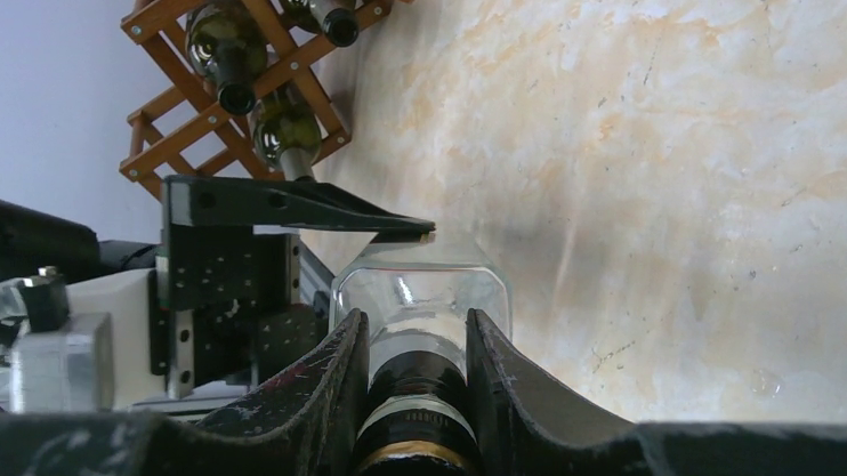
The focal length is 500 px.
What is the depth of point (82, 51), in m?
0.646
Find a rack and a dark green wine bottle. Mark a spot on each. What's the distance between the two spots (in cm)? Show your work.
Rack: pixel (153, 15), depth ~ 44.4 cm
Dark green wine bottle: pixel (223, 38), depth ~ 46.2 cm
Difference across the image ~ 5.8 cm
Depth difference = 46.2 - 44.4 = 1.8 cm
Straight-line distance = sqrt(difference across the image**2 + depth difference**2) = sqrt(5.8**2 + 1.8**2) = 6.1 cm
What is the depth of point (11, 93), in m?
0.623
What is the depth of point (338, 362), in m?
0.099
